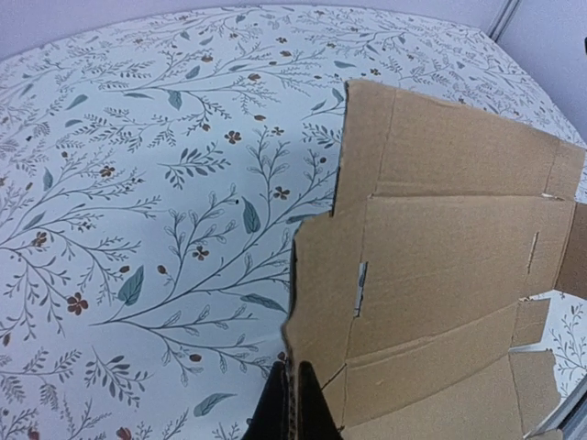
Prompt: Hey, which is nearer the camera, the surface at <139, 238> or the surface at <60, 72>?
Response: surface at <139, 238>

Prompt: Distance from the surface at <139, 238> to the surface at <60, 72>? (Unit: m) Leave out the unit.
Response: 0.313

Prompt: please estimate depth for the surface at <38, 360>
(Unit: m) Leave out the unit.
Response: 0.169

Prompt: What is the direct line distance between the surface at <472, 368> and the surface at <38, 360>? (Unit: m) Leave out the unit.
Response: 0.338

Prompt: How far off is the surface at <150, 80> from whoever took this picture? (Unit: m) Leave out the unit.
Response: 0.330

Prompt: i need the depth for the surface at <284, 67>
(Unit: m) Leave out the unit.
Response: 0.371

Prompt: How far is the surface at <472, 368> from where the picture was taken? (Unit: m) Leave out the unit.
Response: 0.197

